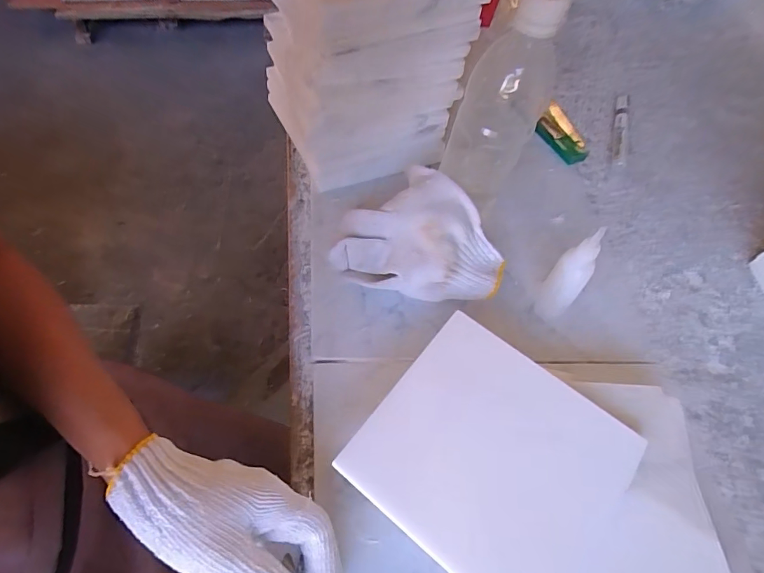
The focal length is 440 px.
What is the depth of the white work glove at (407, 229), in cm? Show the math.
Endpoints: (328, 260), (504, 260)
Actual span ~ 15.9 cm
Span in the image = 504 - 328 = 176 px
Distance = focal length * actual span / span in the image = 440 * 15.9 / 176 = 39.8 cm
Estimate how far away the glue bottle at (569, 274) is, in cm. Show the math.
Endpoints: (605, 228), (538, 316)
Actual span ~ 9.5 cm
Span in the image = sqrt((605 - 538)**2 + (316 - 228)**2) = 111 px
Distance = focal length * actual span / span in the image = 440 * 9.5 / 111 = 37.7 cm
